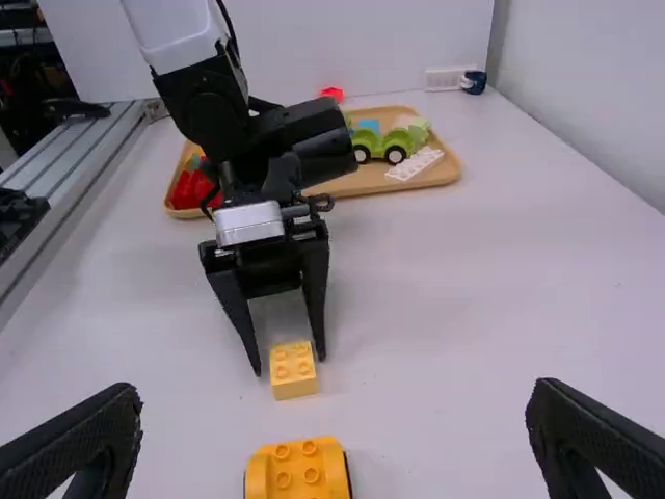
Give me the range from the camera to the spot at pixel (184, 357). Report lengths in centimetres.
32.8 cm.
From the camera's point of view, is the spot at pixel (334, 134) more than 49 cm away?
No.
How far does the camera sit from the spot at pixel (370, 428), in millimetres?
269 mm.
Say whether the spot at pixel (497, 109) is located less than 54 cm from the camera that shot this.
No.
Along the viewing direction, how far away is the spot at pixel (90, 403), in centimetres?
7.9 cm.
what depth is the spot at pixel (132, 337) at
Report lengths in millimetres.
349 mm.
